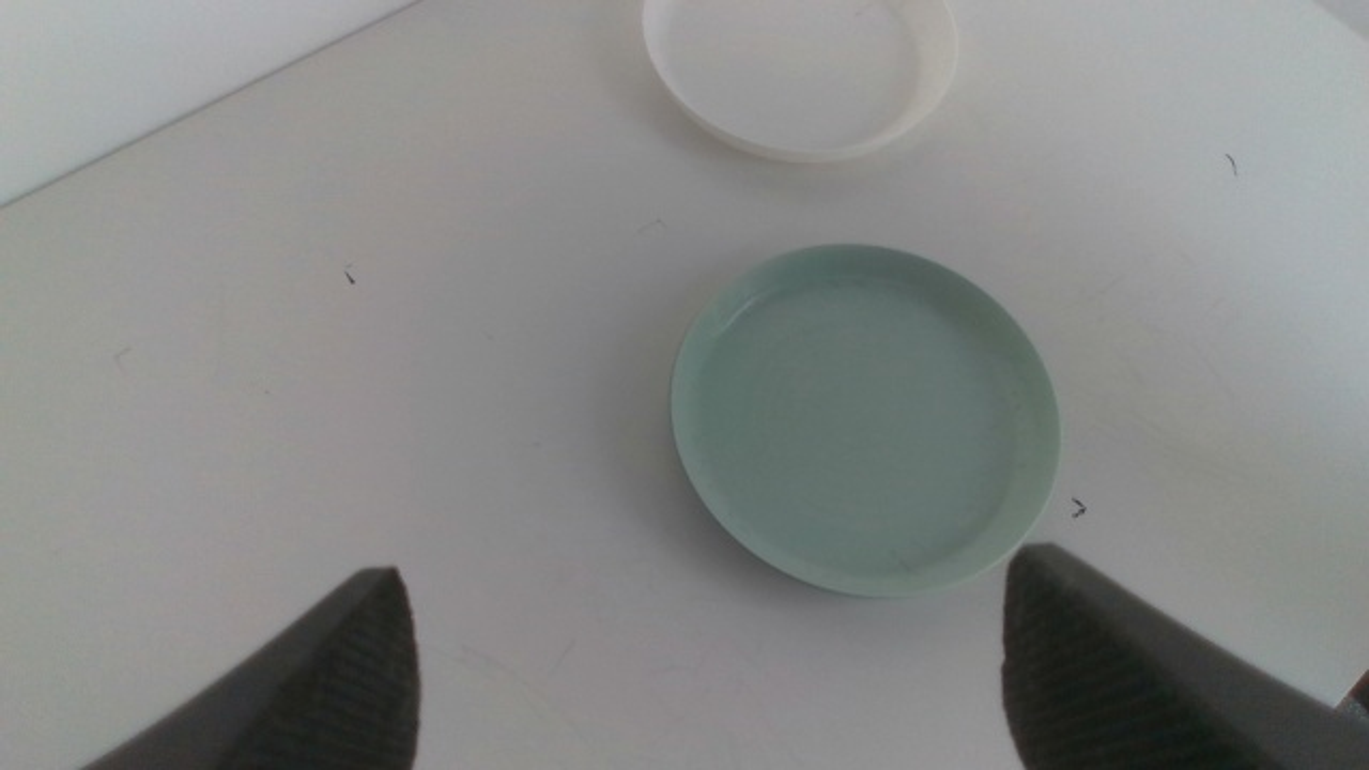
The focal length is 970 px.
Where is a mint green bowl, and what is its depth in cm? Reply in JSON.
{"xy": [867, 418], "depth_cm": 48.7}
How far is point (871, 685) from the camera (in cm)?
42.8
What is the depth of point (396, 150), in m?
0.57
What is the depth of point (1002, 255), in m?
0.55
